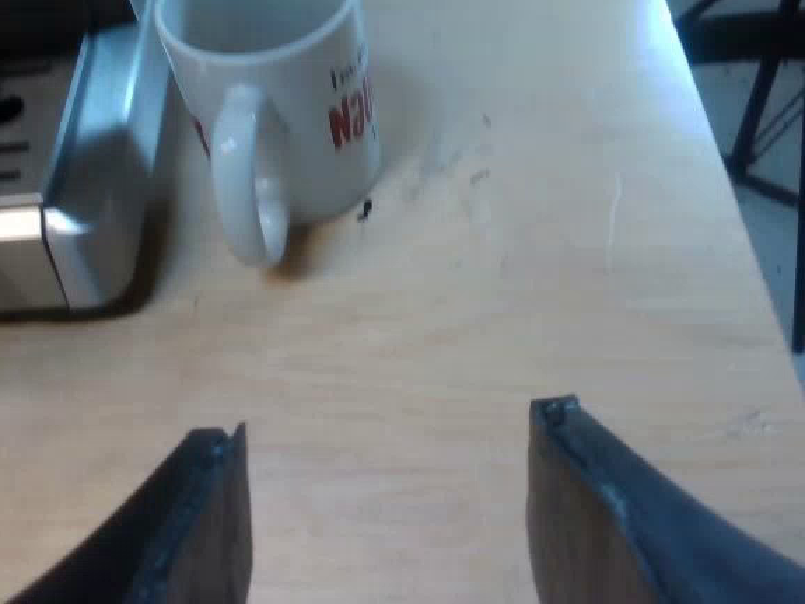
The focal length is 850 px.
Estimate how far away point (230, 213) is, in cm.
32.3
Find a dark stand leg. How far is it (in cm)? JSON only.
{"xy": [770, 58], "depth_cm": 116.5}
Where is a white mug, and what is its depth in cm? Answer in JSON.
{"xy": [276, 65], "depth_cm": 32.0}
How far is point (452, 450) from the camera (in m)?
0.323
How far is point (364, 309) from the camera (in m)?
0.365
